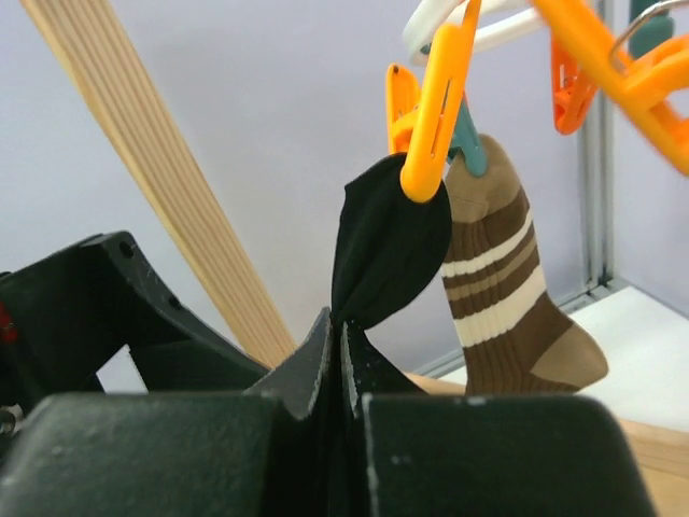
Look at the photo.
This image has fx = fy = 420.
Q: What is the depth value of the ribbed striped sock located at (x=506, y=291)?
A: 9.4 inches
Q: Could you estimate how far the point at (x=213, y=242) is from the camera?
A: 13.8 inches
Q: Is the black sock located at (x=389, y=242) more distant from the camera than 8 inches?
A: no
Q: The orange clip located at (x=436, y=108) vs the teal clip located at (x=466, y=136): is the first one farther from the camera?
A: no
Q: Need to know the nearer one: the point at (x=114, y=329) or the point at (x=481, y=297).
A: the point at (x=114, y=329)
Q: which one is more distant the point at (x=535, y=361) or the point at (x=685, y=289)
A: the point at (x=685, y=289)
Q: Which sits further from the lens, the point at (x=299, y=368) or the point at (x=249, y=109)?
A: the point at (x=249, y=109)
